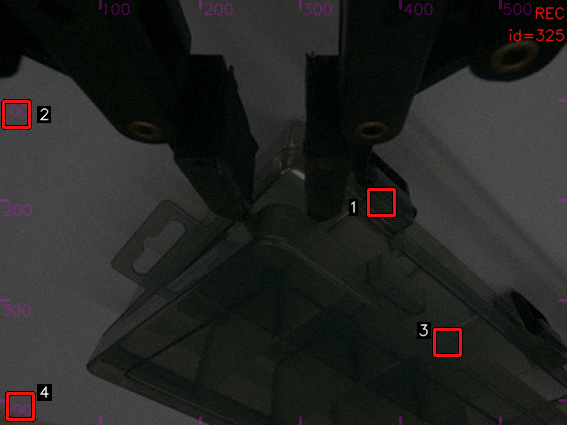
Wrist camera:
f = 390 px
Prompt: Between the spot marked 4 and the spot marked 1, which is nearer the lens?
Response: The spot marked 1

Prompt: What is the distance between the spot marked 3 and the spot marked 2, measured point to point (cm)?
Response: 18.3 centimetres

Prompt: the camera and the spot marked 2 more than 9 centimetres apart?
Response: Yes

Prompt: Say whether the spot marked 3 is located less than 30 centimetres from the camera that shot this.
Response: Yes

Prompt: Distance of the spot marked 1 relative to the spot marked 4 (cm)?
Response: 30.0 centimetres

